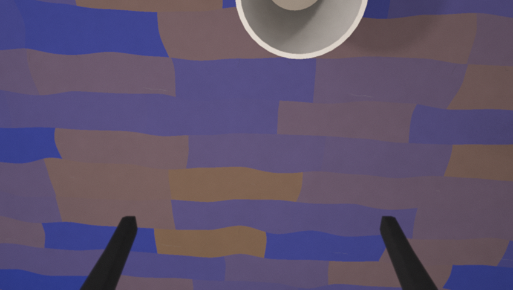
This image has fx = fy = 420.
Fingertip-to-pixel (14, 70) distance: 315 millimetres.
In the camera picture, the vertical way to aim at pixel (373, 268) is down.
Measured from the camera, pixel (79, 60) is 346 millimetres away.
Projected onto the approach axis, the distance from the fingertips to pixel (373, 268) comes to 222 millimetres.
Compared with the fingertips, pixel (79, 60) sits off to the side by 148 millimetres left.
